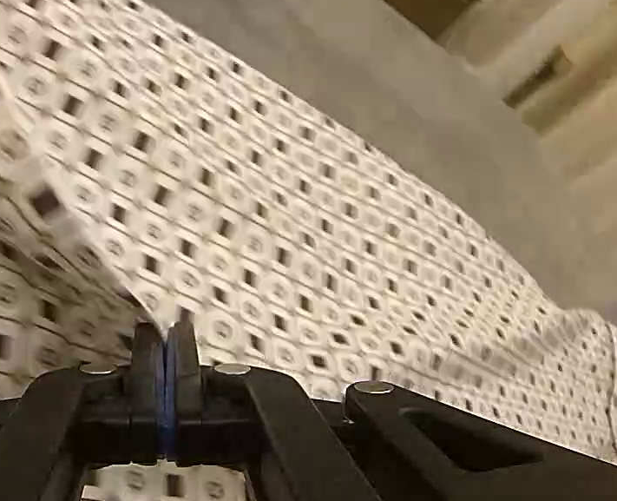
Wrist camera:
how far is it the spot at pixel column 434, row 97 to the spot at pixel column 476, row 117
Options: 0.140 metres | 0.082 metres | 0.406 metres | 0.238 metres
0.082 metres
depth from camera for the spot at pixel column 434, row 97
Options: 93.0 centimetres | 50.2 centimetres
50.2 centimetres
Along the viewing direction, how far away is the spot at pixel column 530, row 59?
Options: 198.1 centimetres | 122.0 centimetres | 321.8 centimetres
198.1 centimetres
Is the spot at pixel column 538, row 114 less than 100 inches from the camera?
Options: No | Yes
Yes
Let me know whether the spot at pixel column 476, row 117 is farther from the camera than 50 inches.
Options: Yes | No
No
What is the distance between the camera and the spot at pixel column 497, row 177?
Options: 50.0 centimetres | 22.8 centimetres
50.0 centimetres
